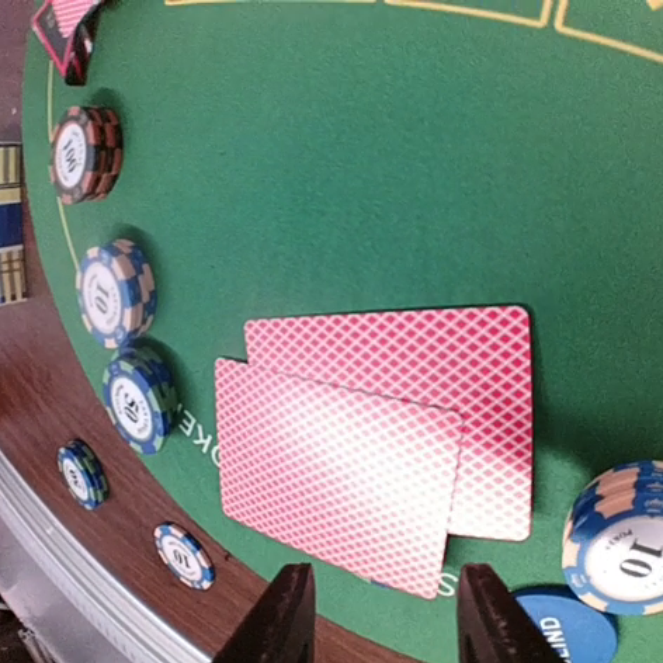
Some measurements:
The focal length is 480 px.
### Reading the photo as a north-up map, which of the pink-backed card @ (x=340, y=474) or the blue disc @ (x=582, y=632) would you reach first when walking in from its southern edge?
the blue disc

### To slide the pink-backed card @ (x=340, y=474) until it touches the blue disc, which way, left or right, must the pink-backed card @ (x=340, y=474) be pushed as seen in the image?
right

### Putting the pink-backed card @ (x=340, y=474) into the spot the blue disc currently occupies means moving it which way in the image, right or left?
right

